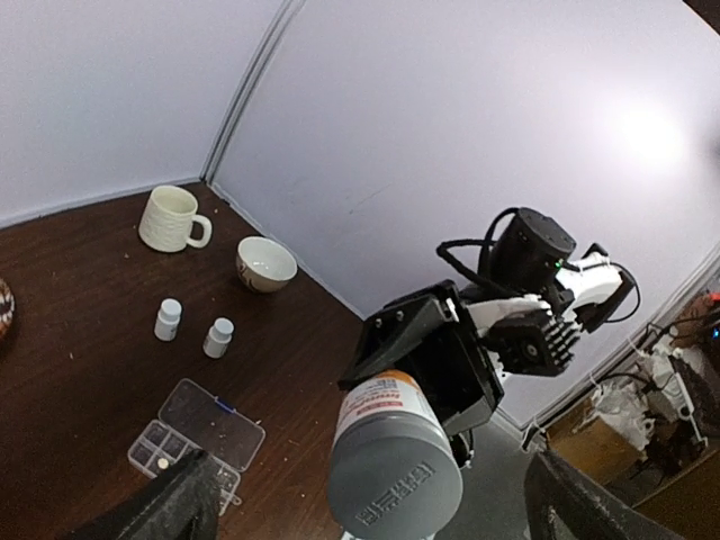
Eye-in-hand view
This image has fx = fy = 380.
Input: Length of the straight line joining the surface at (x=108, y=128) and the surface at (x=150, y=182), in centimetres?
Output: It comes to 20.2 centimetres.
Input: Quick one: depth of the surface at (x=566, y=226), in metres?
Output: 0.656 metres, roughly.
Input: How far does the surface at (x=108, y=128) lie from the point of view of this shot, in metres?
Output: Roughly 0.546 metres from the viewpoint.
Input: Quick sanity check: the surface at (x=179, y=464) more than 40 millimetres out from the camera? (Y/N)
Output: Y.
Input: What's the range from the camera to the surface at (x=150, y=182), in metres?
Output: Depth: 0.739 metres.
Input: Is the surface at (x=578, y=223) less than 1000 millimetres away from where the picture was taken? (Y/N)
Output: Y.
